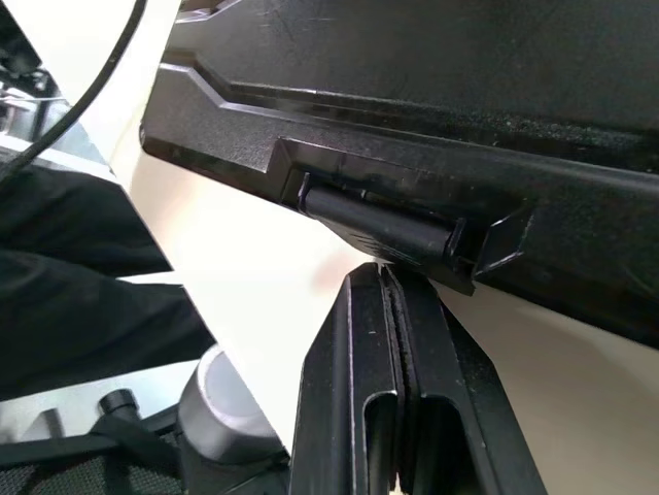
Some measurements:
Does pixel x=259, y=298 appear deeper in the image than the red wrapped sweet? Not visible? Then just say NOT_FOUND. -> NOT_FOUND
Find a hinge-like bar. Give the pixel, then the depth in centimeters. Not visible? Then just say NOT_FOUND. -> x=377, y=226, 6.9cm
